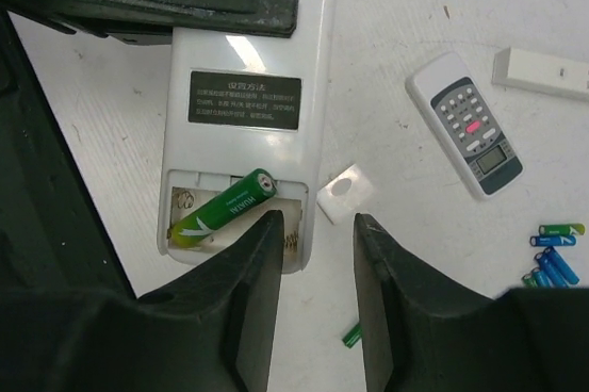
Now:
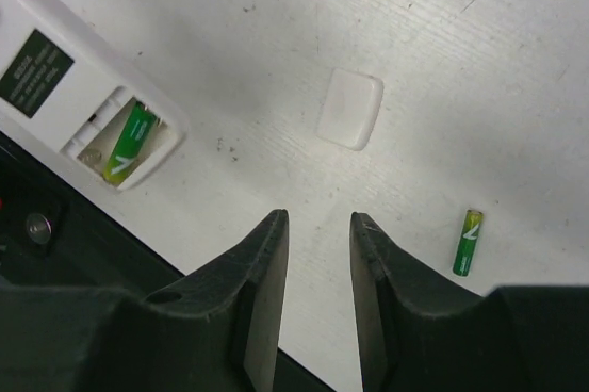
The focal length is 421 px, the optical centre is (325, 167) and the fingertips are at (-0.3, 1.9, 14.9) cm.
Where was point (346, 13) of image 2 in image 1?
[384, 134]
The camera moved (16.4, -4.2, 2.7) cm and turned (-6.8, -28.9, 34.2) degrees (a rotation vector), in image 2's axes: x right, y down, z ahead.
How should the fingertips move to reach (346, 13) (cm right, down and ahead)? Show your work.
Same point in image 1: (384, 134)
Lens distortion: small
Without the rotation = (384, 134) rotated by (6.8, 28.9, -34.2) degrees = (573, -34)
Parallax in x = 573 - 346 = 227 px
Pixels from centre = 573 - 325 = 248 px
Depth = (focal length * move right - pixels from centre * move ahead) / parallax = (421 * 16.4 - 248 * 2.7) / 227 = (6904.4 - 669.6) / 227 = 6234.8 / 227 = 27.5 cm
Right of the camera = (x - centre x) * depth / focal length = (346 - 325) * 27.5 / 421 = 1.4 cm
Down from the camera = (y - centre y) * depth / focal length = (13 - 167) * 27.5 / 421 = -10.1 cm
Offset = (right, down, depth) - fingertips = (1.4, -10.1, 27.5) - (-0.3, 1.9, 14.9) = (1.7, -12.0, 12.6) cm
Between the fingers? no
